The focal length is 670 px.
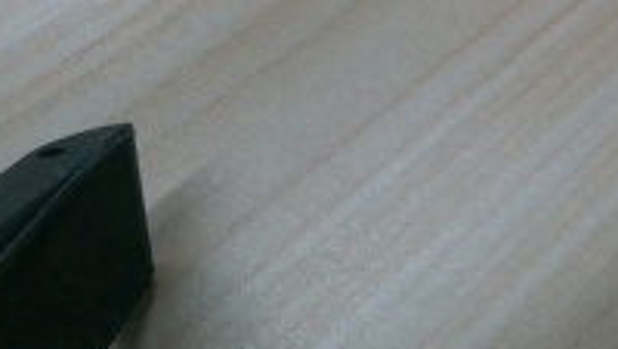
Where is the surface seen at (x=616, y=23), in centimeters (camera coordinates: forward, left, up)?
(13.2, -6.5, 3.2)

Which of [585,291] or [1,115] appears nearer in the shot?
[585,291]

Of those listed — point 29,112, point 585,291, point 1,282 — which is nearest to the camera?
point 1,282

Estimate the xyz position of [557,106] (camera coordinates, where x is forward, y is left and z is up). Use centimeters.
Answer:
(12.7, -4.9, 1.3)

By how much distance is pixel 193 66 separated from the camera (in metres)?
0.140

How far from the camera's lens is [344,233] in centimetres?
12.4

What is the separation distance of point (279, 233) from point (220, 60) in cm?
3.9

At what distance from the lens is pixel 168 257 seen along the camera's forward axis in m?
0.127

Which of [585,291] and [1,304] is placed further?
[585,291]

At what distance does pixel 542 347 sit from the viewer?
0.368 ft

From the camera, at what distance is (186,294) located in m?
0.124

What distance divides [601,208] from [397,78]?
0.153 feet

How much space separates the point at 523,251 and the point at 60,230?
7.7cm

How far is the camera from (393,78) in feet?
0.438

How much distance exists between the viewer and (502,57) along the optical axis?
0.132 m

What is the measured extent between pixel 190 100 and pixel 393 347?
6.2 cm

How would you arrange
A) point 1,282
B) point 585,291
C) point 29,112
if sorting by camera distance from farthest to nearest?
point 29,112 → point 585,291 → point 1,282

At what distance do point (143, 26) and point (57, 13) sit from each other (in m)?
0.019

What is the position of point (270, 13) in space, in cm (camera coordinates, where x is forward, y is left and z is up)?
(14.3, 0.8, 3.4)

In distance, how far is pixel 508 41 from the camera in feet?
0.437

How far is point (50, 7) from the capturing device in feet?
0.491
